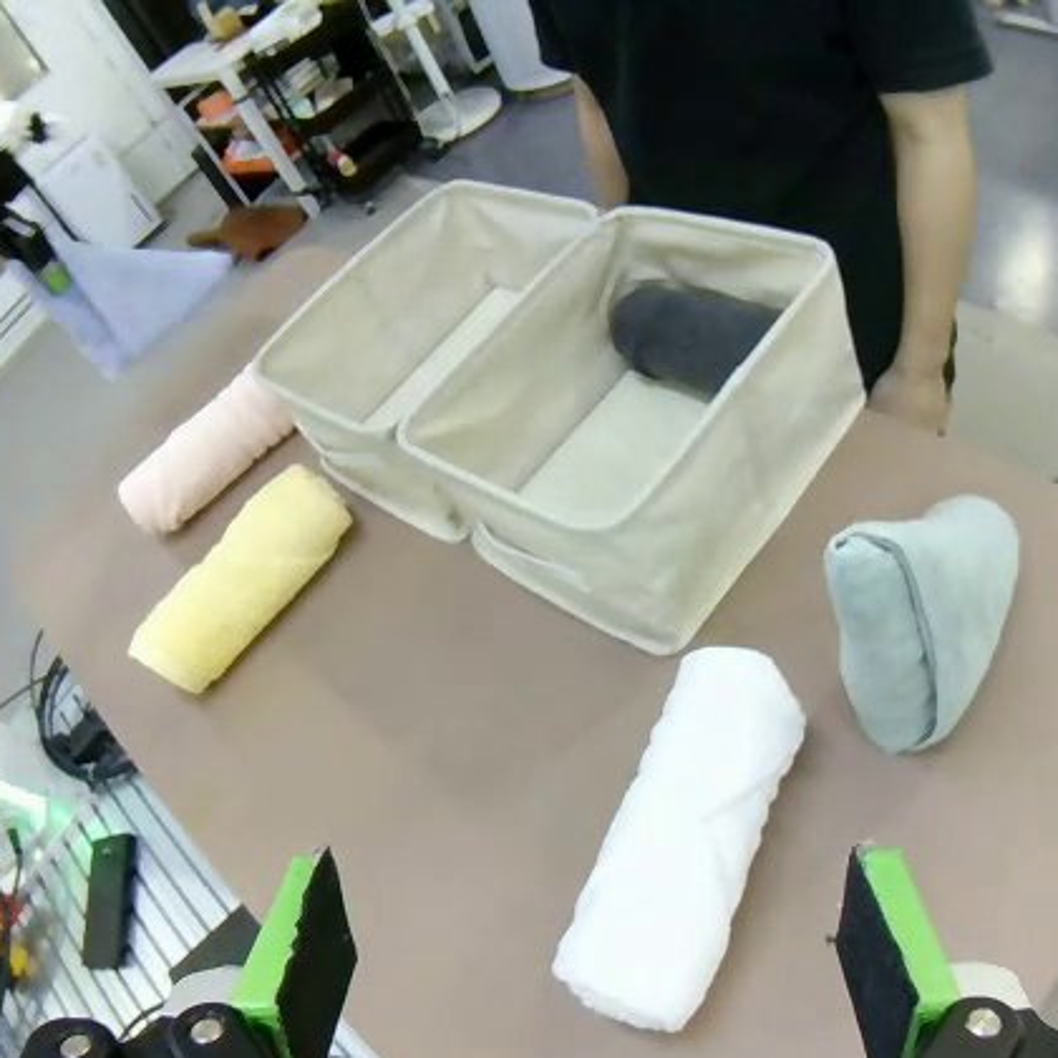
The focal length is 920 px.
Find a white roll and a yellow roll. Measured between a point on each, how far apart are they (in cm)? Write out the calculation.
White roll: at (651, 933), depth: about 46.5 cm
Yellow roll: at (290, 527), depth: about 75.0 cm
Difference across the image: about 37.3 cm
Depth difference = 75.0 - 46.5 = 28.5 cm
Straight-line distance = sqrt(difference across the image^2 + depth difference^2) = sqrt(37.3^2 + 28.5^2) = 46.9 cm
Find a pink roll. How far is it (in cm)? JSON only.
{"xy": [225, 439], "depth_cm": 87.2}
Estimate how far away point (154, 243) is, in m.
3.563
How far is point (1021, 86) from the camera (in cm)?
223.6
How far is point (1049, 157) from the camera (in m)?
2.031
